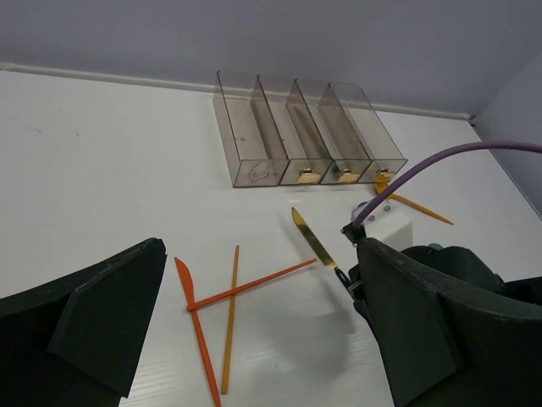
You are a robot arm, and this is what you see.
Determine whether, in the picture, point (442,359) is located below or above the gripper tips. Below
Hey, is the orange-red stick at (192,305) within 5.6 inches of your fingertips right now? No
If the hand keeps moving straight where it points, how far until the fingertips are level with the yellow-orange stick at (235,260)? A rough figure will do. 6 inches
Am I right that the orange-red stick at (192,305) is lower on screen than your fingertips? Yes
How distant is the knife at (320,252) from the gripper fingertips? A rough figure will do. 14 inches
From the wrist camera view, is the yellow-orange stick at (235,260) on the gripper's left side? Yes
